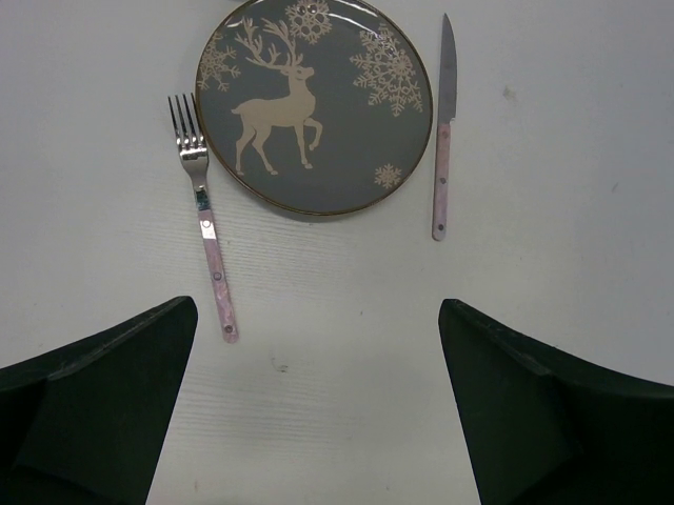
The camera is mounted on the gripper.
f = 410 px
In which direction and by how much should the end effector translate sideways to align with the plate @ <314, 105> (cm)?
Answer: 1.3 centimetres left
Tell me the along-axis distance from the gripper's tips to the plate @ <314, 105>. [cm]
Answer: approximately 27.0 centimetres
